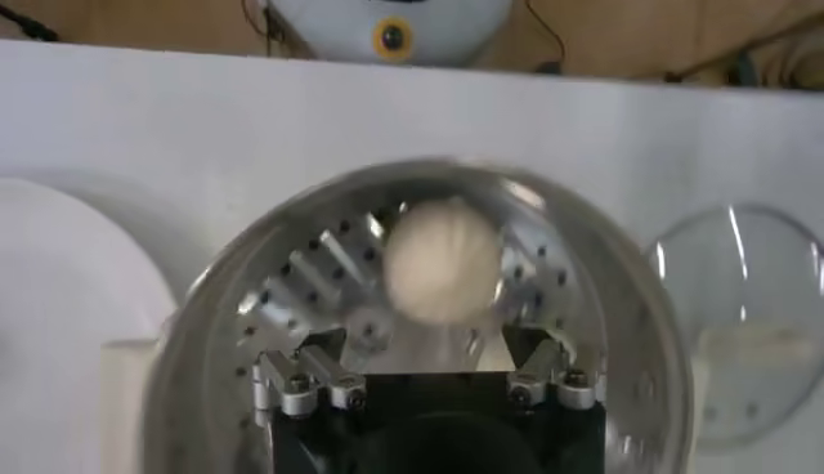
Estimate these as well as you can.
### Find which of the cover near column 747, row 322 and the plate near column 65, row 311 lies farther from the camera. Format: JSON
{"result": "cover"}

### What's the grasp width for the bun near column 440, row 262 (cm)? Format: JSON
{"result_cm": 7.1}

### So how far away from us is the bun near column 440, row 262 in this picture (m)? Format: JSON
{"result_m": 0.236}

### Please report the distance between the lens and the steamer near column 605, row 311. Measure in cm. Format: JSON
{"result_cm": 28.5}

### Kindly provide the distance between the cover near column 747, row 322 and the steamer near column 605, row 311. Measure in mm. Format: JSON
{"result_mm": 327}

